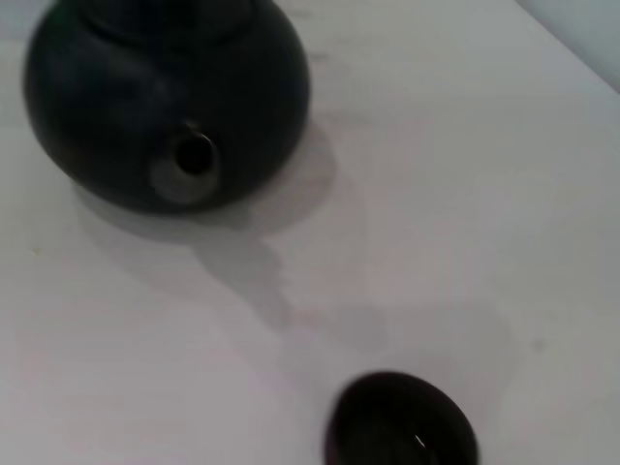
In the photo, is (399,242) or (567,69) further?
(567,69)

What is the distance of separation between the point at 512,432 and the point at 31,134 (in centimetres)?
27.7

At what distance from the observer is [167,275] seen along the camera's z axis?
26.3 centimetres

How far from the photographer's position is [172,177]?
212 mm

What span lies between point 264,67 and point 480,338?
148mm

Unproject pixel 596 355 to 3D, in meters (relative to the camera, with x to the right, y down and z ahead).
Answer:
(0.122, 0.053, 0.258)

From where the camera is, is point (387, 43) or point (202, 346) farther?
point (387, 43)

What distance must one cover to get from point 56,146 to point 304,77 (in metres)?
0.11

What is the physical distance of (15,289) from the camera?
9.84 inches

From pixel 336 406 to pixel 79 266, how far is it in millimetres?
129

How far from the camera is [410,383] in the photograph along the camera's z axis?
227mm

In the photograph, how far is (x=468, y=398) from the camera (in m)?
0.24

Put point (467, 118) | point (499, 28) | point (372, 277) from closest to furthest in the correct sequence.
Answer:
point (372, 277) → point (467, 118) → point (499, 28)

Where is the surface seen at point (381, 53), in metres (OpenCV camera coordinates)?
(0.045, -0.125, 0.409)

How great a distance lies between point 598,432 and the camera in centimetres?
23.4

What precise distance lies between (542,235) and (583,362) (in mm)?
74

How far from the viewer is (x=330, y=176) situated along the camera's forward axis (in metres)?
0.32

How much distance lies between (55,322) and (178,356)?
5.3cm

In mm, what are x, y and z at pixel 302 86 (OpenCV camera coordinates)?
(-6, -67, 268)

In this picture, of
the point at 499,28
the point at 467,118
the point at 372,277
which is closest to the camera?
the point at 372,277

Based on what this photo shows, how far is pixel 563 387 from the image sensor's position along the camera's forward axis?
24.6cm

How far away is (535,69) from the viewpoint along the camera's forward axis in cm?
41.5

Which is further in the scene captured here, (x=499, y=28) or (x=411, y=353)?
(x=499, y=28)
